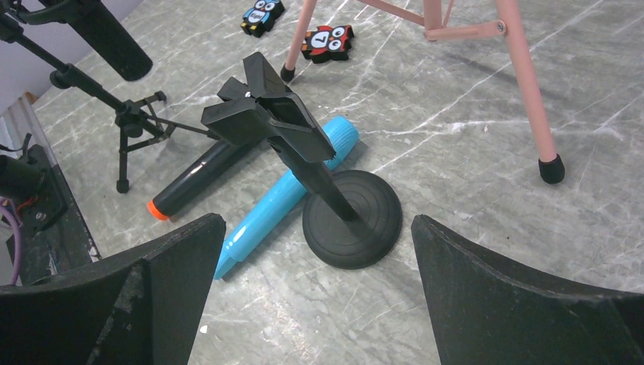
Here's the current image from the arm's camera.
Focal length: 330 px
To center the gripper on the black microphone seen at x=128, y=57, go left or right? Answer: left
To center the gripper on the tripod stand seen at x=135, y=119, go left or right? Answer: left
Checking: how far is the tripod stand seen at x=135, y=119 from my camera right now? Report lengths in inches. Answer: 17.5
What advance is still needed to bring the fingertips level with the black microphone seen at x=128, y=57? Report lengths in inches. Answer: 8.5
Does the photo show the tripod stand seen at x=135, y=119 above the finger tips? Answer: yes
